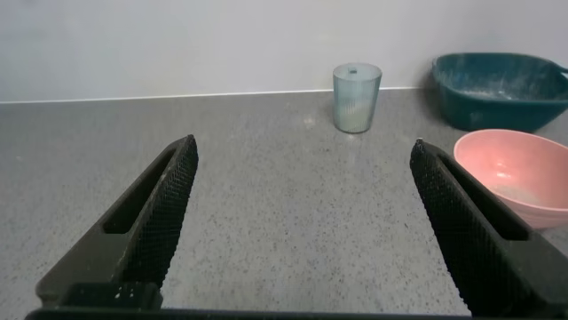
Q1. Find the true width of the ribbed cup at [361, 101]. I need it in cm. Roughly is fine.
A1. 7 centimeters.

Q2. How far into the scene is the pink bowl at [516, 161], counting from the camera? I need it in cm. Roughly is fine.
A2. 39 centimeters.

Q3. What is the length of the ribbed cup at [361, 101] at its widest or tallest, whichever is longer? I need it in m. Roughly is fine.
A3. 0.13 meters.

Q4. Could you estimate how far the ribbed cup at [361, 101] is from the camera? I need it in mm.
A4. 493 millimeters.

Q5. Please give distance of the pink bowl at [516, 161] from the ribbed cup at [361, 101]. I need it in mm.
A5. 235 millimeters.

